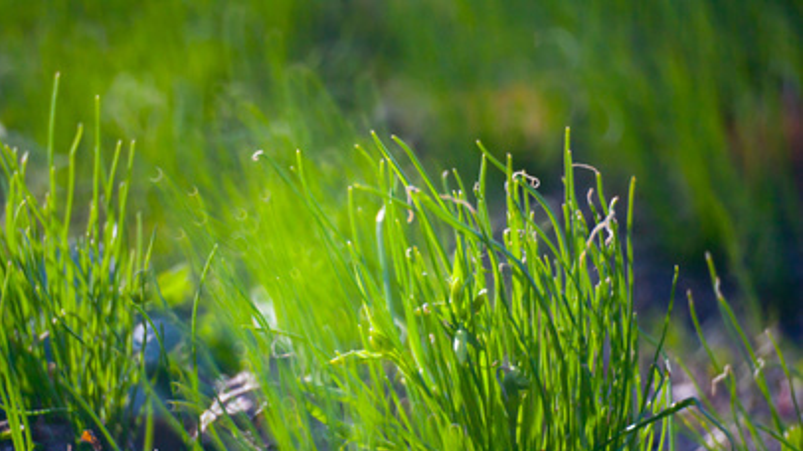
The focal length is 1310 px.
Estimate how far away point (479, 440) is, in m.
0.567
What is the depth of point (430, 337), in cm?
55.0
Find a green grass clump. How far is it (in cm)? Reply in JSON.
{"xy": [438, 360], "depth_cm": 57.2}
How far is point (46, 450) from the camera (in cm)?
64.3
